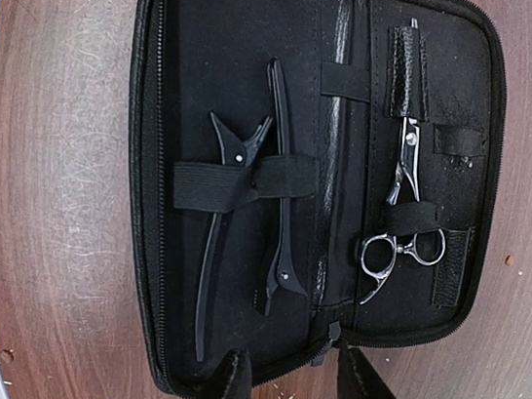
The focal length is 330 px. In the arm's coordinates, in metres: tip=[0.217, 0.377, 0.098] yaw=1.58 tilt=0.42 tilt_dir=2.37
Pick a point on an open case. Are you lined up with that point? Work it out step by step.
Open case: at (217, 71)
Going straight down, the gripper lands at: (256, 291)
Gap right in the picture ≈ -0.013 m
Gap up in the picture ≈ 0.098 m
Picture right, in the arm's axes = (cos(yaw), sin(yaw)) = (cos(1.58), sin(1.58)) = (-0.009, 1.000)
Picture up, in the arm's axes = (-sin(yaw), cos(yaw)) = (-1.000, -0.009)
Move = gap right · picture right + gap up · picture up = -0.013 · (-0.009, 1.000) + 0.098 · (-1.000, -0.009) = (-0.098, -0.014) m
Target = tip + move = (0.217, 0.377) + (-0.098, -0.014) = (0.119, 0.363) m
Length of the move = √((-0.098)² + (-0.014)²) = 0.099 m
Lined up (within 0.02 m)? 0.099 ≥ 0.02, so no
